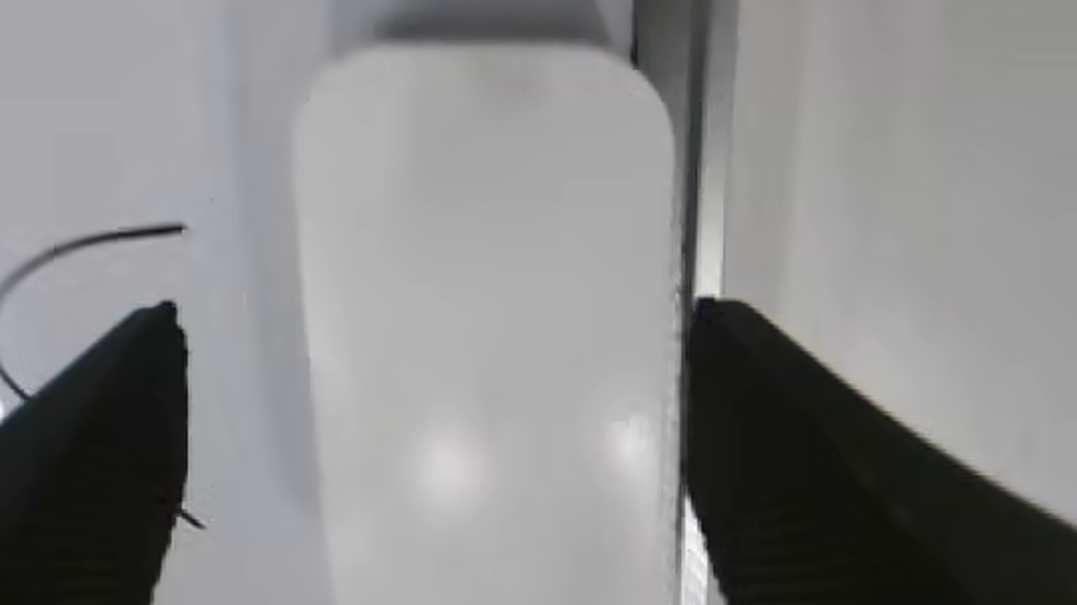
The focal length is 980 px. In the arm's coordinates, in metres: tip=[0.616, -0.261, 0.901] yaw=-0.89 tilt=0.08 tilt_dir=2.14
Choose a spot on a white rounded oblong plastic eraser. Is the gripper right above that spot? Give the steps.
White rounded oblong plastic eraser: at (484, 186)
Going straight down, the gripper lands at: (446, 226)
Gap right in the image ≈ 0.006 m
Gap up in the image ≈ 0.006 m
Image right, in the arm's axes = (cos(yaw), sin(yaw)) = (cos(-0.89), sin(-0.89)) = (0.629, -0.777)
Image up, in the arm's axes = (-sin(yaw), cos(yaw)) = (0.777, 0.629)
Move = gap right × image right + gap up × image up = 0.006 × (0.629, -0.777) + 0.006 × (0.777, 0.629) = (0.008, -0.001) m
Target = tip + move = (0.616, -0.261) + (0.008, -0.001) = (0.624, -0.262) m
Distance to move = √(0.008² + (-0.001)²) = 0.008 m
Lined up (within 0.02 m)? 0.008 < 0.02, so yes
